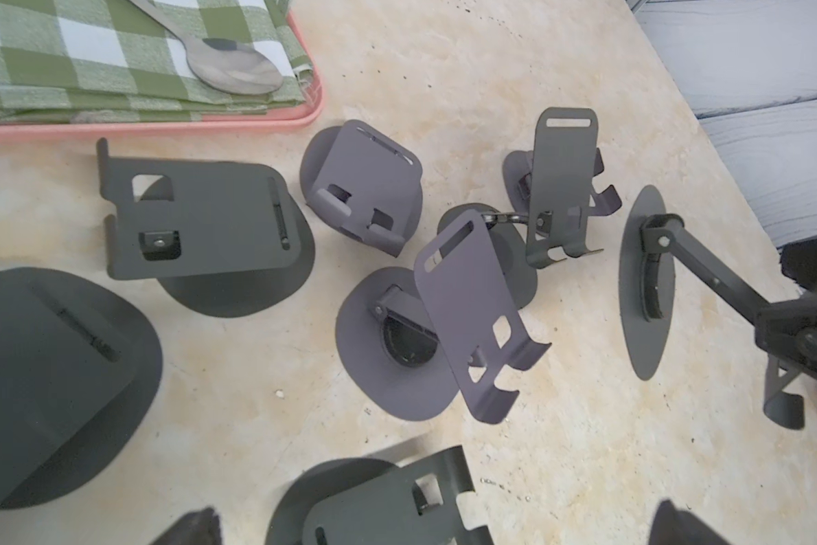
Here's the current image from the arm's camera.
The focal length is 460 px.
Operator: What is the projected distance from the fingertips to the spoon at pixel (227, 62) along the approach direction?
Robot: roughly 8.4 in
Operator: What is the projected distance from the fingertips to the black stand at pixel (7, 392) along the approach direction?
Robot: roughly 2.3 in
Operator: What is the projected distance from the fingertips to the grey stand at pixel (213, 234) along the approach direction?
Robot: roughly 5.3 in
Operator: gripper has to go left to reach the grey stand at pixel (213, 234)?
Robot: yep
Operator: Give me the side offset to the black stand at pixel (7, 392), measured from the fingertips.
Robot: left by 5.5 in
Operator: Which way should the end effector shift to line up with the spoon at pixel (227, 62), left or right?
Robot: left
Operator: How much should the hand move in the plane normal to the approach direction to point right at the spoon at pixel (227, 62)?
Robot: left by 4.3 in, up by 2.6 in
